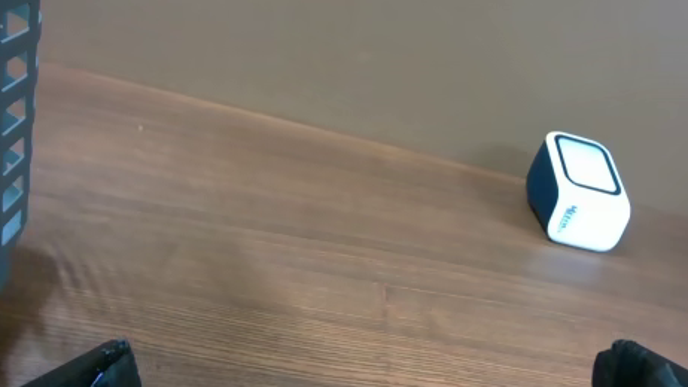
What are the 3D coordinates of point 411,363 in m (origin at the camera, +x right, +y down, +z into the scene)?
(0.047, 0.117, 0.329)

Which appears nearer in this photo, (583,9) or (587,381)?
(587,381)

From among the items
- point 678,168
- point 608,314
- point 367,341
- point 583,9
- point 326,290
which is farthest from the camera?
point 678,168

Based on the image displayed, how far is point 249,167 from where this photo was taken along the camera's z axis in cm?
49.7

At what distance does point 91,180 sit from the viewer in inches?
16.29

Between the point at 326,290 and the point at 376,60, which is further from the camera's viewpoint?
the point at 376,60

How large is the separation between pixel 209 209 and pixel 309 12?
27.0 centimetres

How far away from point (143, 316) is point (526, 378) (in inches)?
10.45

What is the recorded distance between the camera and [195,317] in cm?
32.0

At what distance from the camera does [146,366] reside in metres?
0.281

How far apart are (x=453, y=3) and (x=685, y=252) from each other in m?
0.430

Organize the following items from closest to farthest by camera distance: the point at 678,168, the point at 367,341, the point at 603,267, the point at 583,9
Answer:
1. the point at 367,341
2. the point at 603,267
3. the point at 583,9
4. the point at 678,168

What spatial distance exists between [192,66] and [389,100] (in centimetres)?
24.3

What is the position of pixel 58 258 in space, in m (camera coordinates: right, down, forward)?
(-0.191, 0.043, 0.334)

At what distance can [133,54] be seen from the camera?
1.932 ft

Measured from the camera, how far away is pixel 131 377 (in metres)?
0.097

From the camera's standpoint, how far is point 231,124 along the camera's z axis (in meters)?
0.569

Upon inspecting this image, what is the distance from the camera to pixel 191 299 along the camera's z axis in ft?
1.087

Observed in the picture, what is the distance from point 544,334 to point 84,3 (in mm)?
589

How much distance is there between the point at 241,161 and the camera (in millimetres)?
506

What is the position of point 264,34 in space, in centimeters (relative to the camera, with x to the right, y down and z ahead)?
(-9.3, -18.6, 57.3)

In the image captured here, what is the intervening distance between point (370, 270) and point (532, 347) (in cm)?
14.3

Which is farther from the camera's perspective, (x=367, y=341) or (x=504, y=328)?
(x=504, y=328)
